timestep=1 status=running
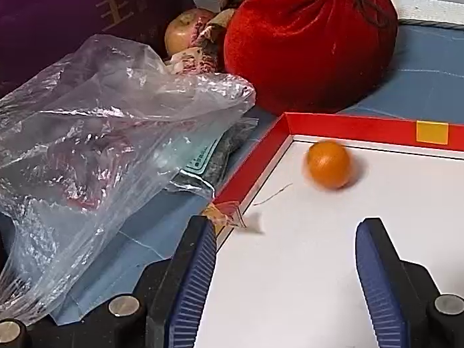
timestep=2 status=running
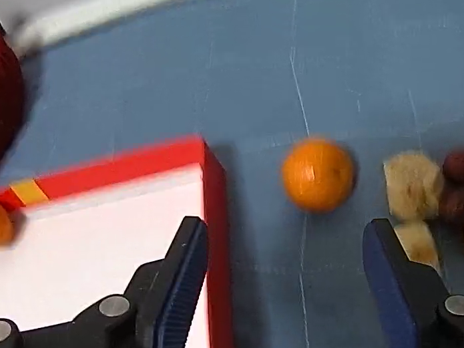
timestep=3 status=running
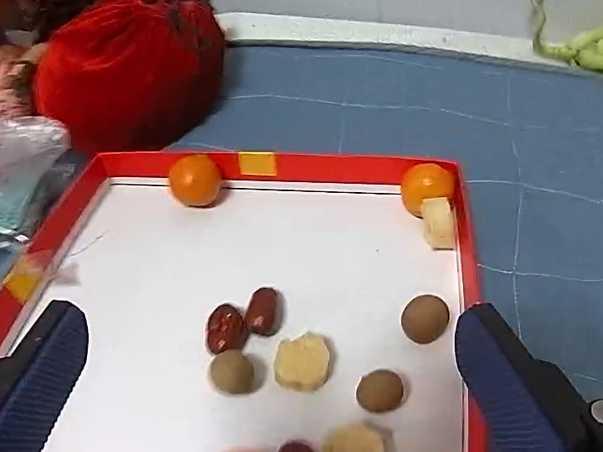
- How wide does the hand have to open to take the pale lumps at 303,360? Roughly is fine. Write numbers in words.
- Twenty-eight millimetres
